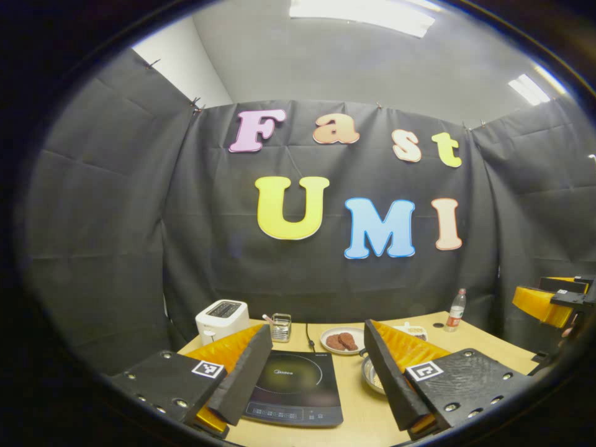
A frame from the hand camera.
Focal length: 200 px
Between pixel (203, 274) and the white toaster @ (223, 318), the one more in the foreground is the white toaster @ (223, 318).
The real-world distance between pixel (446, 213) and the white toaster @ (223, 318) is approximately 47 inches.
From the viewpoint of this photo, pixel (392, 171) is 37 inches away.
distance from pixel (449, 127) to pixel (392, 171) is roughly 28 inches
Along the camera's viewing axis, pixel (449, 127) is 36 inches out.
